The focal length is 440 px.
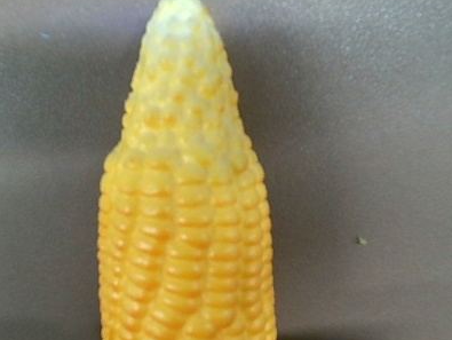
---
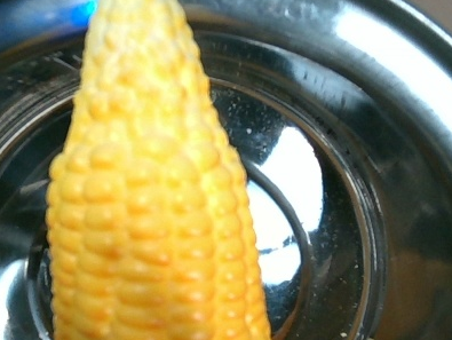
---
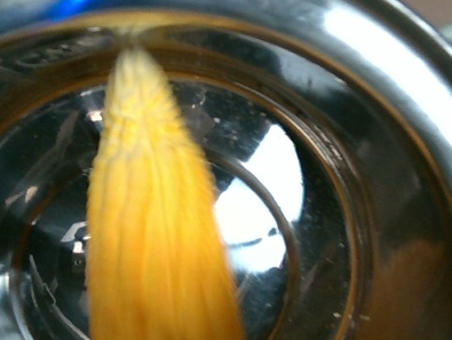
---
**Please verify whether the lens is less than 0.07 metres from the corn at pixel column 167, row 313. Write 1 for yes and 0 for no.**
0

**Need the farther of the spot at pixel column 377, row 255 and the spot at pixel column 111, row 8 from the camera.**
the spot at pixel column 377, row 255

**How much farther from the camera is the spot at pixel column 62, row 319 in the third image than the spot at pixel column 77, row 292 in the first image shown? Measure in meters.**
0.07 metres

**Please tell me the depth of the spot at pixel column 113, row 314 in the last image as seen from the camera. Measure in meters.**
0.14 metres

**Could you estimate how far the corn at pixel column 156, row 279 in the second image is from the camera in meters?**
0.09 metres

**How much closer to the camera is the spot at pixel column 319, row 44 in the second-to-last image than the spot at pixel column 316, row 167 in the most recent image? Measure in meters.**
0.09 metres

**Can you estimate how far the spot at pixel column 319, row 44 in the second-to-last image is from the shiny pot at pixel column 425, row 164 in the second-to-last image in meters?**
0.05 metres

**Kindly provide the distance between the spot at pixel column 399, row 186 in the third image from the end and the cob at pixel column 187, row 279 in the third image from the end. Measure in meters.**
0.07 metres

